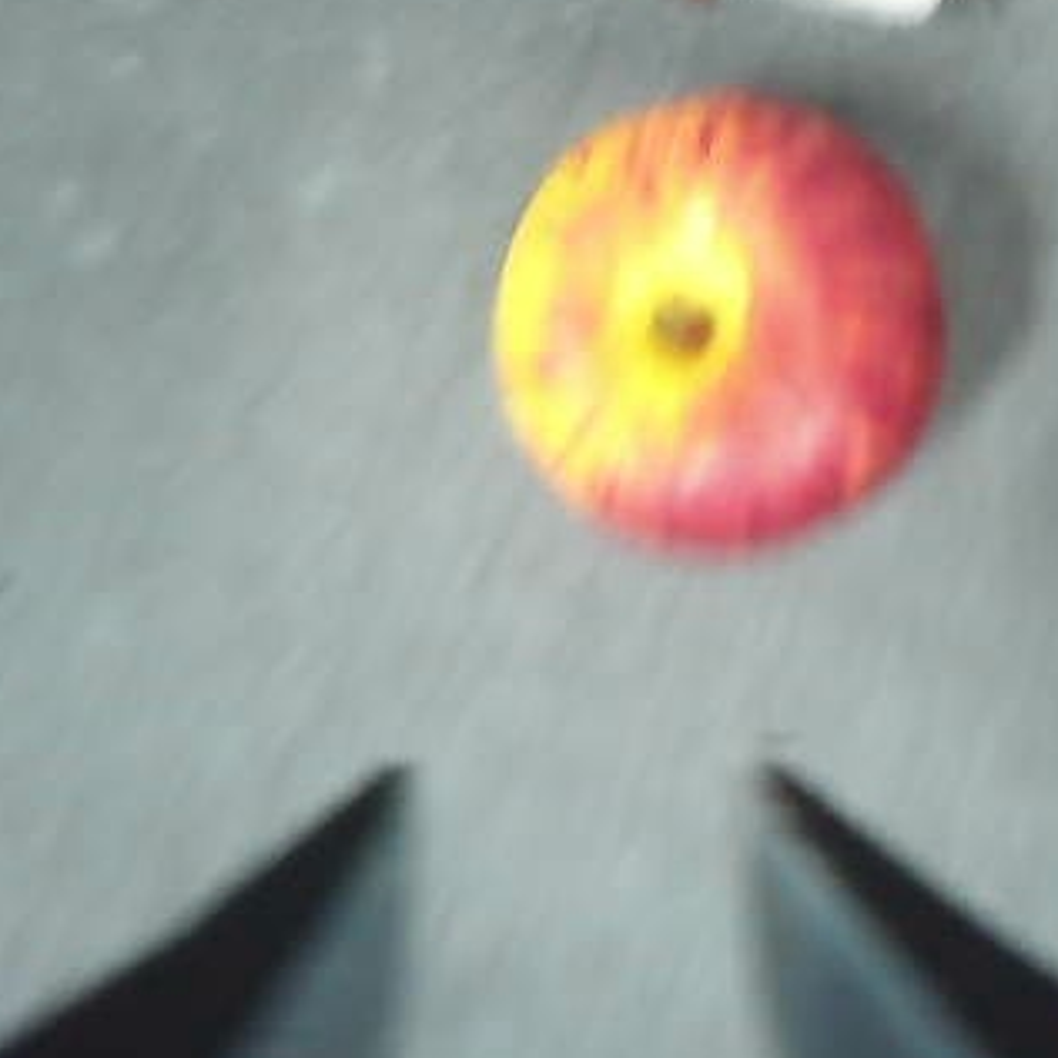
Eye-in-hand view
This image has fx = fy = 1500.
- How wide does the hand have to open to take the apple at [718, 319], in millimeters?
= 72
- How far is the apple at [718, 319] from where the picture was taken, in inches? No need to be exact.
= 9
